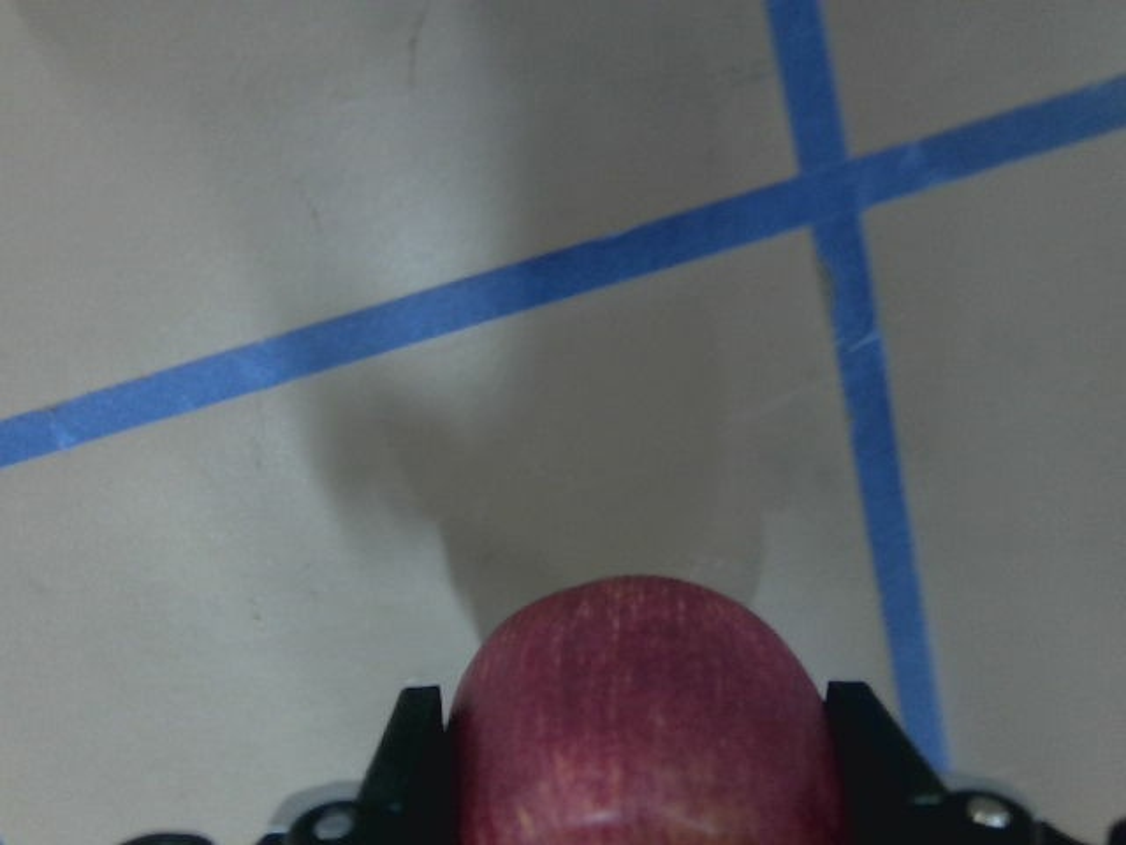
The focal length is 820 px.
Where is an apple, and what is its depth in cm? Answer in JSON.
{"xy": [636, 712], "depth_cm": 12.3}
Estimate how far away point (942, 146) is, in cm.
15.8
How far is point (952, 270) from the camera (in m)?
0.166
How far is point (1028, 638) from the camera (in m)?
0.194
